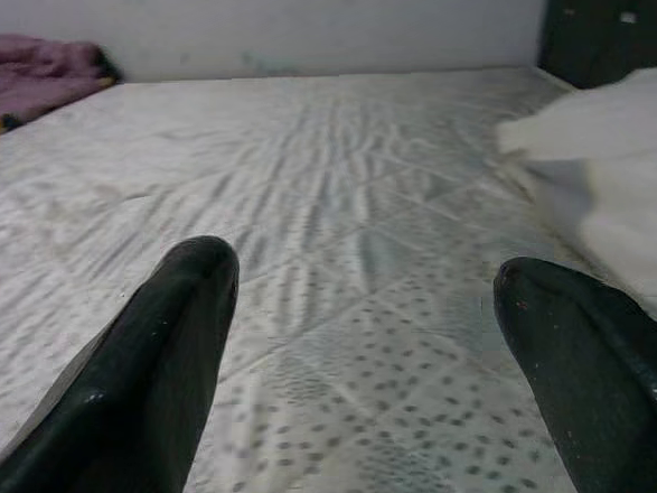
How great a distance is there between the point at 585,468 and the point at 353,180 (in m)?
0.605

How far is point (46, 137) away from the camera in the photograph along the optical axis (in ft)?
3.106

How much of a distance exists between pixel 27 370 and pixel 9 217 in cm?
34.5

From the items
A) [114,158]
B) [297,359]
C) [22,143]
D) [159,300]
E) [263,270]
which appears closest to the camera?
[159,300]

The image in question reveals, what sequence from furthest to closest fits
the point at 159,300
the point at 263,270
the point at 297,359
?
the point at 263,270, the point at 297,359, the point at 159,300

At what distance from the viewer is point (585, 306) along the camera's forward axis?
0.235 ft

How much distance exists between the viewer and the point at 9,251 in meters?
0.544

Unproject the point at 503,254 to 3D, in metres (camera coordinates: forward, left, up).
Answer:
(0.480, -0.186, -0.009)

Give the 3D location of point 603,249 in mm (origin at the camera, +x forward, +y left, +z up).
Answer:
(377, -233, -2)

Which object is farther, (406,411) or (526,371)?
(406,411)

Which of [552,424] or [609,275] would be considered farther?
[609,275]

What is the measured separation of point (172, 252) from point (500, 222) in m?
0.511

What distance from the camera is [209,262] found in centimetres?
8.8

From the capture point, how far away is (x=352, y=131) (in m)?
0.864

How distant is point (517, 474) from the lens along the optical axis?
271 millimetres

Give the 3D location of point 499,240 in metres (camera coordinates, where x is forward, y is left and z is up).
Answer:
(0.507, -0.193, 0.007)

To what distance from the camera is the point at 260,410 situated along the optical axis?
1.057 feet

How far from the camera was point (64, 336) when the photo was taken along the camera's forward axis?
1.324 ft

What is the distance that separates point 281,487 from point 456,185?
0.477 meters

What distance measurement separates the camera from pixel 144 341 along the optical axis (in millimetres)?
64

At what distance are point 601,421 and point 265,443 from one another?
268 millimetres

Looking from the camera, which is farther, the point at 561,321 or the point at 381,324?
the point at 381,324

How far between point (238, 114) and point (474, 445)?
881mm
